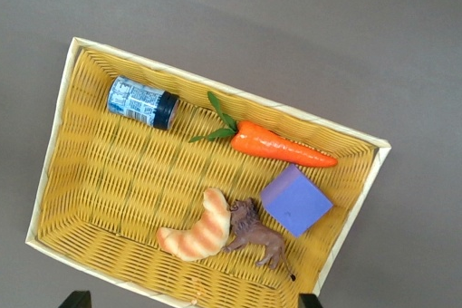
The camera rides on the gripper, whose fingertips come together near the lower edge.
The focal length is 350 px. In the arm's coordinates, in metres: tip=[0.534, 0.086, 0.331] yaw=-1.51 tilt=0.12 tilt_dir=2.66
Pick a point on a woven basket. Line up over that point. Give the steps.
Woven basket: at (121, 178)
Going straight down, the gripper lands at: (225, 165)
Offset right in the picture ~ -0.148 m
Offset up in the picture ~ -0.019 m
Picture right, in the arm's axes = (cos(yaw), sin(yaw)) = (cos(-1.51), sin(-1.51)) = (0.061, -0.998)
Picture up, in the arm's axes = (-sin(yaw), cos(yaw)) = (0.998, 0.061)
Move = offset right * picture right + offset up * picture up = -0.148 * (0.061, -0.998) + (-0.019) * (0.998, 0.061) = (-0.028, 0.147) m
Target = tip + move = (0.534, 0.086) + (-0.028, 0.147) = (0.506, 0.233) m
Length of the move = sqrt((-0.028)**2 + 0.147**2) = 0.150 m
Lined up before the move (within 0.02 m)? 0.150 >= 0.02, so no
